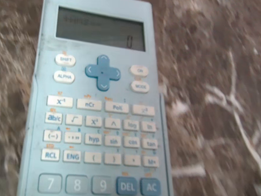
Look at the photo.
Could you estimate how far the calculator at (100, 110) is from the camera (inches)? About 4.1 inches from the camera.
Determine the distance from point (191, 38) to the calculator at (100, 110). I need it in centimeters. They're about 11.3 centimeters apart.
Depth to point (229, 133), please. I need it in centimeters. Maybe 16.7 centimeters.
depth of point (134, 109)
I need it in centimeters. It's 11.5 centimeters away.
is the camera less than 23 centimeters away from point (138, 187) Yes
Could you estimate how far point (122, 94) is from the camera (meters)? 0.114 meters, roughly.
